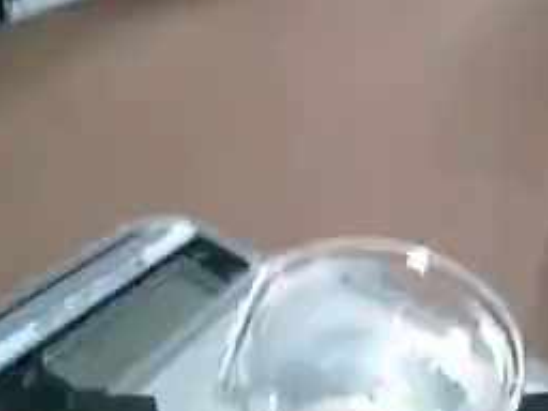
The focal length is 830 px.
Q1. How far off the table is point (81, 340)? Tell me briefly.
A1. Its height is 1.8 centimeters.

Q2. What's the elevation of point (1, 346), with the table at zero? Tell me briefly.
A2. Its height is 1.8 centimeters.

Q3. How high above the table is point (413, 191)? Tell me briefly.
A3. It's 0.0 centimeters up.

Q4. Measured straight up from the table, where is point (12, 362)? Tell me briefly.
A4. Its height is 1.8 centimeters.

